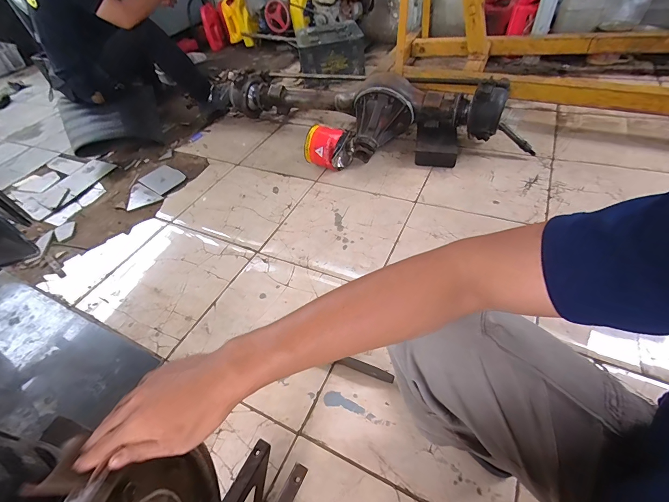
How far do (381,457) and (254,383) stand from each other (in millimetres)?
477

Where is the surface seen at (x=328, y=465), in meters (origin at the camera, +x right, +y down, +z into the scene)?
(-0.012, 0.417, 0.632)

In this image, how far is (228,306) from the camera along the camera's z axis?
0.926 m

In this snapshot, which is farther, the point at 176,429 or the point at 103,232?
the point at 103,232

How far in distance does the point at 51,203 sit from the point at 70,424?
43.97 inches

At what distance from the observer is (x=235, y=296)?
950 millimetres

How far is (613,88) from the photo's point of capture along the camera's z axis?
1.160 metres

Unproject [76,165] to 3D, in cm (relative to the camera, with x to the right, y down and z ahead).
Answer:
(-125.1, -41.6, 157.3)

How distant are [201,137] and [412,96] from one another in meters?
1.042

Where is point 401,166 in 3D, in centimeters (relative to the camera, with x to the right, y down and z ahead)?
(27.0, -34.0, 131.3)

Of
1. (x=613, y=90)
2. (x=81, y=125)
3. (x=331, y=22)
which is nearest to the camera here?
(x=613, y=90)

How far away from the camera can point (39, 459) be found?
352 mm

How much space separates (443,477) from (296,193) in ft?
3.228

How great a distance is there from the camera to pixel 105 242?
117.5 centimetres

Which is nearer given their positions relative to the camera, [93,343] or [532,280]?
[532,280]

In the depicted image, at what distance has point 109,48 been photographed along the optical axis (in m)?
1.376

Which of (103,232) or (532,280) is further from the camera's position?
(103,232)

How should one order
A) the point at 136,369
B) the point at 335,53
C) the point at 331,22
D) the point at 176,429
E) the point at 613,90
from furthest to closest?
1. the point at 331,22
2. the point at 335,53
3. the point at 613,90
4. the point at 136,369
5. the point at 176,429

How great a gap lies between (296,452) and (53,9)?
1.746 metres

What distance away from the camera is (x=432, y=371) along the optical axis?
0.331 meters

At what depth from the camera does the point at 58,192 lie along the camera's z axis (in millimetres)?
1430

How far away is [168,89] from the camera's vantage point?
76.74 inches

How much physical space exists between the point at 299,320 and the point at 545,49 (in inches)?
78.84
